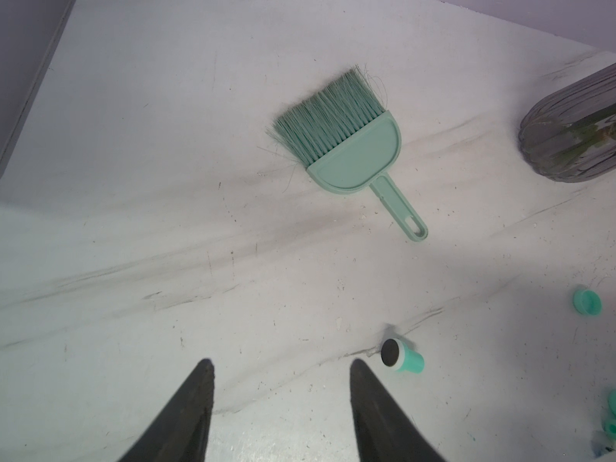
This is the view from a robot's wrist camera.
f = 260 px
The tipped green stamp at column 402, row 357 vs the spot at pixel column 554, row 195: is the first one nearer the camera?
yes
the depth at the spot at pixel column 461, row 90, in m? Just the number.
0.349
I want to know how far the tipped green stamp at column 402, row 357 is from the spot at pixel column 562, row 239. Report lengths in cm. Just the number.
25.4
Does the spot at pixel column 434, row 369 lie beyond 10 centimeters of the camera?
yes
